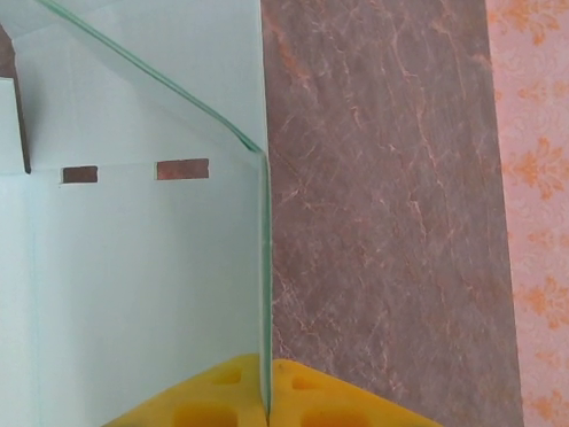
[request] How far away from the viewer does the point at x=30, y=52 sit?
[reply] about 14.5 cm
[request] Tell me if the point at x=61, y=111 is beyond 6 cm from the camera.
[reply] yes
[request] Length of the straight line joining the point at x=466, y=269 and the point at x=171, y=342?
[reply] about 34.6 cm
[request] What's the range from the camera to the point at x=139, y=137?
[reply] about 12.3 cm
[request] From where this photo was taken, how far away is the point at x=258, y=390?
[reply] about 7.6 cm
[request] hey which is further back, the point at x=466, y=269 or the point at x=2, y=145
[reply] the point at x=466, y=269
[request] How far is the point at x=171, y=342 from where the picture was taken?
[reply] about 12.4 cm
